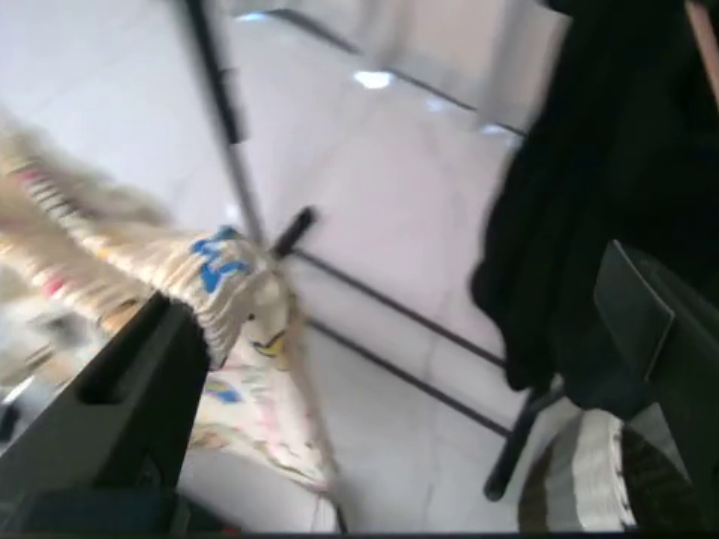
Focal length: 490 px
**What's the distance from my viewpoint to the spot at (445, 244)? Roughly is fine.**
about 1.3 meters

**what depth is the spot at (334, 86) at
Roughly is fine.**
about 1.6 meters

**Tell me the distance between the camera and the spot at (277, 93). Roughly is fine.**
about 1.6 meters

**Estimate the distance from the camera to the spot at (337, 184). Roughly is fine.**
about 1.4 meters

